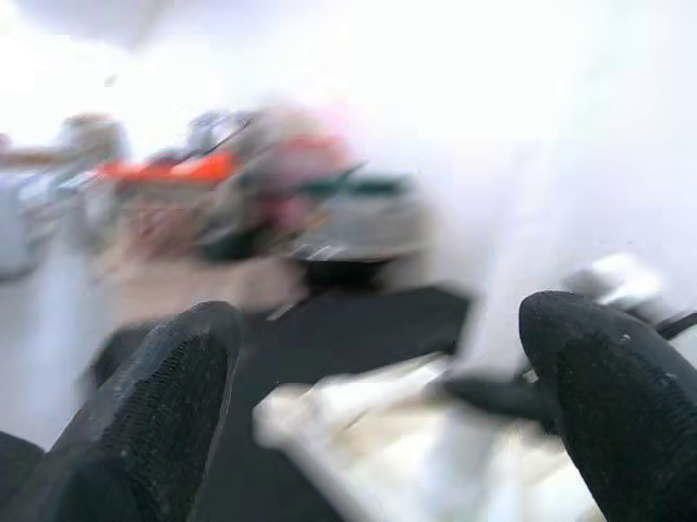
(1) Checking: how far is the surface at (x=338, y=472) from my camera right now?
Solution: 45.6 cm.
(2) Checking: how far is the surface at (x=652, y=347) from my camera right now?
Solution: 6.9 cm.
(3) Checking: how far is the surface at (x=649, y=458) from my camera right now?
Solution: 6.3 cm.
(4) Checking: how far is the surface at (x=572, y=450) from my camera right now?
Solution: 8.4 cm.
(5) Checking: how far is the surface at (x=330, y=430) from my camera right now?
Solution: 50.6 cm.
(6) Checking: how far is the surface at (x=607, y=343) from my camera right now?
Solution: 7.3 cm.
